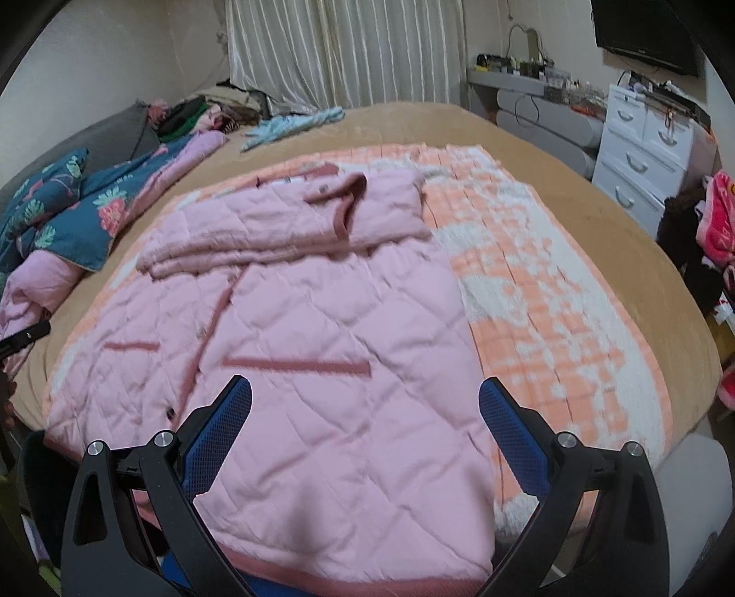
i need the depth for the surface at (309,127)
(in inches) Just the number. 42.5
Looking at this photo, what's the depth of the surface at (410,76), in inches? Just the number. 79.8
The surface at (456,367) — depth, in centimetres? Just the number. 20.7
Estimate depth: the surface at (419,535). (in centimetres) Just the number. 11.1
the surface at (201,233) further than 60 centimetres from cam No.
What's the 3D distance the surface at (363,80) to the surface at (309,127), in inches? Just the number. 65.3
